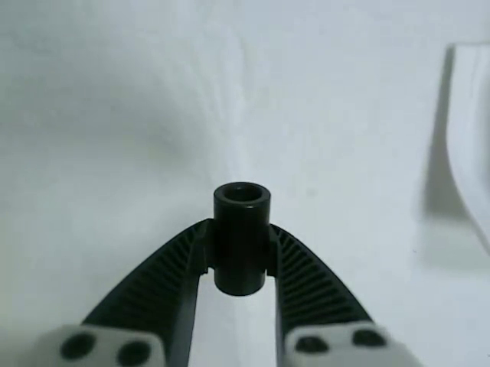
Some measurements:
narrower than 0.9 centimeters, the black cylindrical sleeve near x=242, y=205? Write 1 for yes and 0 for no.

0

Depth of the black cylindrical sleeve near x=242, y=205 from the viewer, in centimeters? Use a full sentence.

The depth of the black cylindrical sleeve near x=242, y=205 is 12.1 centimeters.

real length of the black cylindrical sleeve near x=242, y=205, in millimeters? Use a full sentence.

Based on the photo, the length of the black cylindrical sleeve near x=242, y=205 is estimated at 44 millimeters.

